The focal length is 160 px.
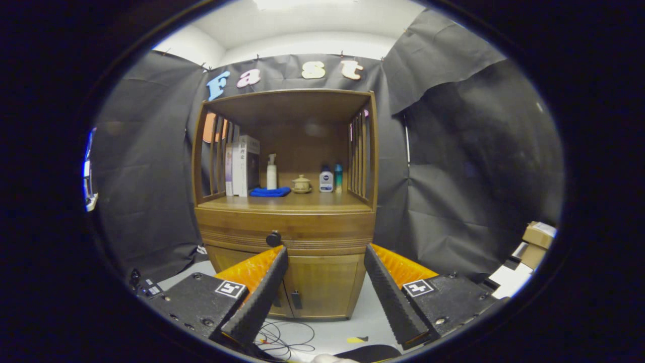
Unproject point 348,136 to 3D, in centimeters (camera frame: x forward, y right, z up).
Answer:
(73.7, 10.4, 27.9)

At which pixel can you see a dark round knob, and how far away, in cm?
(274, 238), 38.7 cm

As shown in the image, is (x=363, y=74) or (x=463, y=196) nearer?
(x=463, y=196)

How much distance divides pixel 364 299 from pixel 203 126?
1173 millimetres

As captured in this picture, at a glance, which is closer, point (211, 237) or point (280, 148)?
point (211, 237)

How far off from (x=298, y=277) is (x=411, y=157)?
1.046 metres

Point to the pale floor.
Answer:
[370,320]

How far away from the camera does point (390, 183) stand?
1058 mm

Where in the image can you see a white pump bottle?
(272,172)

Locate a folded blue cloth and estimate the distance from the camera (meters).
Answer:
(271, 191), 0.628 meters

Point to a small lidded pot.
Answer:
[302,183]

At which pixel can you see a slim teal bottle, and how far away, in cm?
(337,178), 76.6 cm

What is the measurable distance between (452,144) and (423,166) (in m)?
0.282

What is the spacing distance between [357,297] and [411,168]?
927mm

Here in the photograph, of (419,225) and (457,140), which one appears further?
(419,225)

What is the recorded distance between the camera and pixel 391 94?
1008 mm

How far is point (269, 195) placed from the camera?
61.3cm

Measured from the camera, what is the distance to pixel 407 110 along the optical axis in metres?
0.994

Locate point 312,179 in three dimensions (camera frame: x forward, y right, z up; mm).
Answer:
(779, -67, 49)

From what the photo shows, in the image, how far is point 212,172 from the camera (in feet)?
1.645

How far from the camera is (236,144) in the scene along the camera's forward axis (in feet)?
1.885

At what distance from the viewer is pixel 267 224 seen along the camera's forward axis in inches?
16.37

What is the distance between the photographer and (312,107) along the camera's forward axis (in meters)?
0.536
